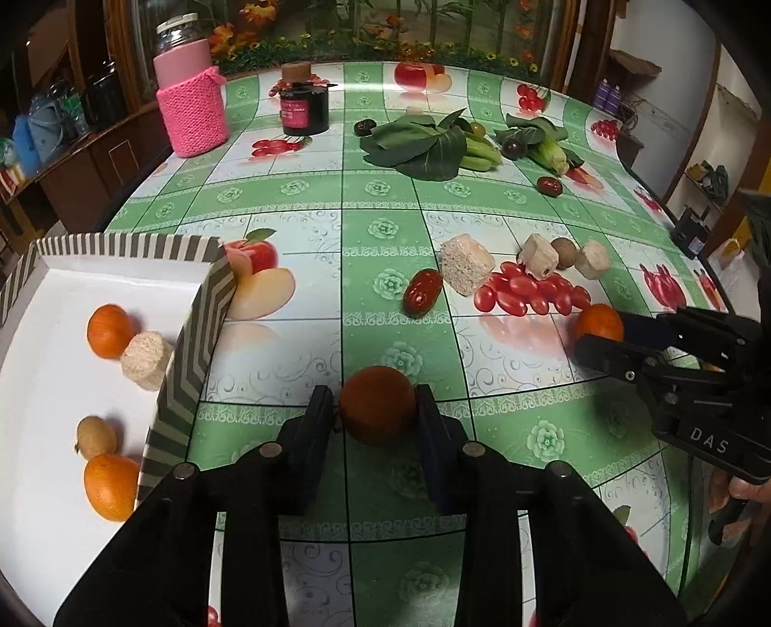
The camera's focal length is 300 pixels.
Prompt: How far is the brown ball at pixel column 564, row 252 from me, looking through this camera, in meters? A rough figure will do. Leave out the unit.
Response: 0.17

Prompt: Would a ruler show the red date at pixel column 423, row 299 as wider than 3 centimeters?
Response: No.

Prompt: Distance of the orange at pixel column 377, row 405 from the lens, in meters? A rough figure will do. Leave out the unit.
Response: 0.10

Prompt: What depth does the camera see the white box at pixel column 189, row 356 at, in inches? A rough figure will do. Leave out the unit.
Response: 4

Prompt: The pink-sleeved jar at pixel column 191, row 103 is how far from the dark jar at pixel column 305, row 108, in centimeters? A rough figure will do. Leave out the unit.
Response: 13

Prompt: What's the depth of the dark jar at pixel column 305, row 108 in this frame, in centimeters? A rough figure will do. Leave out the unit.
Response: 26

